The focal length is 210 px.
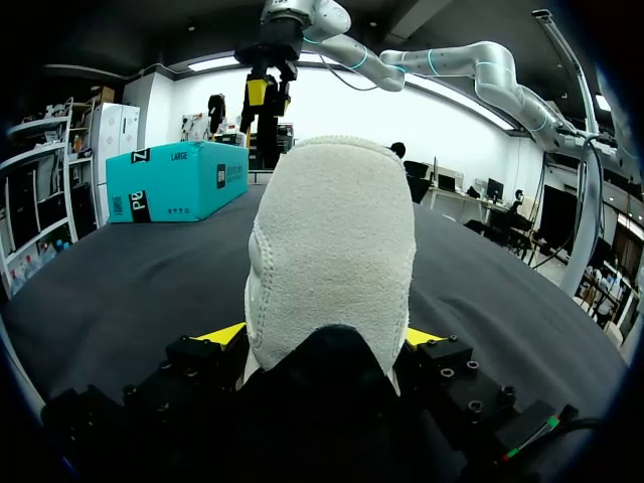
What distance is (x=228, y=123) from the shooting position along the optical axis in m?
2.642

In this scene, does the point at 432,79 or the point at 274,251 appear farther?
the point at 432,79

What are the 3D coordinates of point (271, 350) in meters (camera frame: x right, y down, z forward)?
(-0.017, 0.035, 0.065)

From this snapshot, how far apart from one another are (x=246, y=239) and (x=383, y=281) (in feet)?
0.881

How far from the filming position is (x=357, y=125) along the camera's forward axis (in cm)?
285.2

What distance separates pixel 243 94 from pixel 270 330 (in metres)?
3.627

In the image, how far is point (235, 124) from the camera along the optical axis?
2.667 metres

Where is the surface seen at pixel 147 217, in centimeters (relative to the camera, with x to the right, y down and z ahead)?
(-36.3, -6.0, 33.5)

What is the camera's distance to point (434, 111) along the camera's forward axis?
2.734 meters

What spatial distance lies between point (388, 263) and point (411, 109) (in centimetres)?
381.2

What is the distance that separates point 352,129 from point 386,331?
11.106 ft

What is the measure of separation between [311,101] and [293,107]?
29.0 cm

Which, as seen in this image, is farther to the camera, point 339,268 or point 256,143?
point 256,143

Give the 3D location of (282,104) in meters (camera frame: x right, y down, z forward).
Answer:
(-0.068, -0.257, 0.317)

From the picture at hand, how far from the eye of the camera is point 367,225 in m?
0.062

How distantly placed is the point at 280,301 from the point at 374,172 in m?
0.050

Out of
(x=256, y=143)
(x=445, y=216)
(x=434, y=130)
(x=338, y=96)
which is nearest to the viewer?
(x=445, y=216)

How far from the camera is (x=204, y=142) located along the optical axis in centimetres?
32.2

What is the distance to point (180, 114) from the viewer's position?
2.467 m

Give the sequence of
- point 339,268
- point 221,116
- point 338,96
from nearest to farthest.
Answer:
point 339,268
point 221,116
point 338,96

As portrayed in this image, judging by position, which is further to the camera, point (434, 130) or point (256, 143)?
point (434, 130)

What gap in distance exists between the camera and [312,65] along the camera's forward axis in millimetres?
2404

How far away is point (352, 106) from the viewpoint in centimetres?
272.9
